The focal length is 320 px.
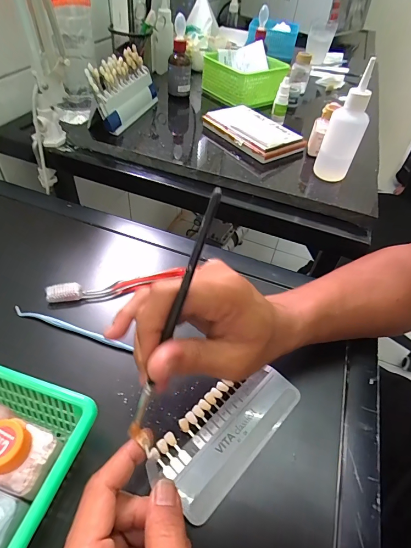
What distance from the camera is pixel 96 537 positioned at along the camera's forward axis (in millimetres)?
181

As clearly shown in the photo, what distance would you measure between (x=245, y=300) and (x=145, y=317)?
6.7 centimetres

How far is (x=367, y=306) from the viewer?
0.324 meters

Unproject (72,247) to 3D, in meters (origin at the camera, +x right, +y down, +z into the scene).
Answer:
(-0.230, -0.046, 0.559)

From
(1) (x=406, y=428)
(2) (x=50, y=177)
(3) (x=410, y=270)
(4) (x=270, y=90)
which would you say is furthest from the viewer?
(4) (x=270, y=90)

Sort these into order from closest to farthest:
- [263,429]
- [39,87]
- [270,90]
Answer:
[263,429], [39,87], [270,90]

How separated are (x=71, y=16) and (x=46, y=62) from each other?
3.70 inches

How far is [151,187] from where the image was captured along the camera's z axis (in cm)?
47.5

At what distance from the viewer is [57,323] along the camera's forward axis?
350 mm

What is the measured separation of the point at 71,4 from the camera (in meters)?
0.482

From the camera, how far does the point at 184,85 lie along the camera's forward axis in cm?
62.6

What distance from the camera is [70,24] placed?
1.628 ft

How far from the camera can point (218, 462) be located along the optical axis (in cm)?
27.2

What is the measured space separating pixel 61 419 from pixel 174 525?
5.72 inches

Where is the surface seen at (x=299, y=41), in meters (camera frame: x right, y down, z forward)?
(0.353, -0.871, 1.208)

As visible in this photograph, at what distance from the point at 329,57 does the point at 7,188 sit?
0.904 m

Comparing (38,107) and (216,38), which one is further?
(216,38)

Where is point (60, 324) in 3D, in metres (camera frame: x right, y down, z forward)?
(-0.157, 0.055, 0.350)

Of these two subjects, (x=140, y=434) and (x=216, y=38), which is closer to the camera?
(x=140, y=434)

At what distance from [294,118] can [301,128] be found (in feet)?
0.098

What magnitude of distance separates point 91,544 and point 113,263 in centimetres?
39.6

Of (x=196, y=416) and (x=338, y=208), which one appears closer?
(x=196, y=416)

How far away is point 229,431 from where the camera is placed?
28.9 centimetres
